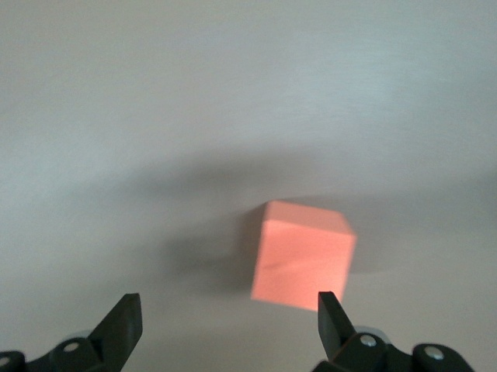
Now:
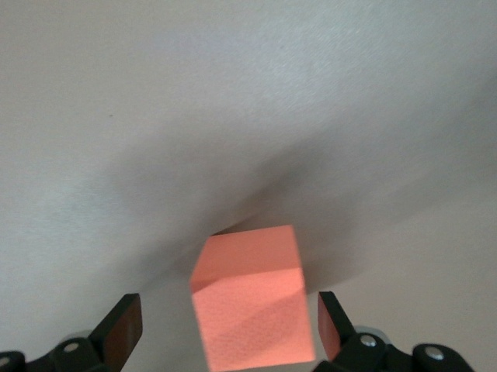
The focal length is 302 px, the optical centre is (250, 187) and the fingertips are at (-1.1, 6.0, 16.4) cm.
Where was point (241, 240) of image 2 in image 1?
[301, 208]
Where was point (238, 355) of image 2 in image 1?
[282, 289]
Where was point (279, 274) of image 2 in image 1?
[336, 236]
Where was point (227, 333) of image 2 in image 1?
[281, 266]
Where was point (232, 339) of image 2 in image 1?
[283, 274]
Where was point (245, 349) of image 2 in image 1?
[289, 286]
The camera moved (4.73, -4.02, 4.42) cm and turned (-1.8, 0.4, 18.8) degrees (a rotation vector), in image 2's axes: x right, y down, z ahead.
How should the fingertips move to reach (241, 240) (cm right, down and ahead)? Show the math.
Same point in image 1: (301, 208)
Lens distortion: small
With the camera's turn undone = (301, 208) rotated by (1.8, -0.4, -18.8) degrees = (301, 181)
Shift in x = 301 − 241 = 60 px
Pixels from centre = 301 − 250 = 51 px
Depth = (focal length × move right − pixels from centre × move ahead) / shift = (302 × 4.73 − 51 × 4.42) / 60 = (1428.46 − 225.42) / 60 = 1203.04 / 60 = 20.1 cm
Right of the camera = (x − centre x) × depth / focal length = (241 − 250) × 20.1 / 302 = -0.6 cm
Down from the camera = (y − centre y) × depth / focal length = (240 − 187) × 20.1 / 302 = 3.5 cm
Offset = (right, down, depth) − fingertips = (-0.6, 3.5, 20.1) − (-1.1, 6.0, 16.4) = (0.5, -2.5, 3.7) cm
Would the fingertips close on that exact spot? no
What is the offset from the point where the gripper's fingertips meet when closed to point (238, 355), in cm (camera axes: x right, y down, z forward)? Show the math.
Same point in image 1: (282, 289)
Lens distortion: small
With the camera's turn undone = (282, 289) rotated by (1.8, -0.4, -18.8) degrees = (309, 263)
Shift in y = 263 − 355 = -92 px
Pixels from centre = 263 − 187 = 76 px
Depth = (focal length × move down − pixels from centre × move ahead) / shift = (302 × (-4.02) − 76 × 4.42) / (-92) = (-1214.04 − 335.92) / (-92) = -1549.96 / (-92) = 16.8 cm
Right of the camera ≈ -0.7 cm
Down from the camera ≈ 9.5 cm
Offset = (right, down, depth) − fingertips = (-0.7, 9.5, 16.8) − (-1.1, 6.0, 16.4) = (0.4, 3.5, 0.4) cm
Would the fingertips close on that exact spot? no
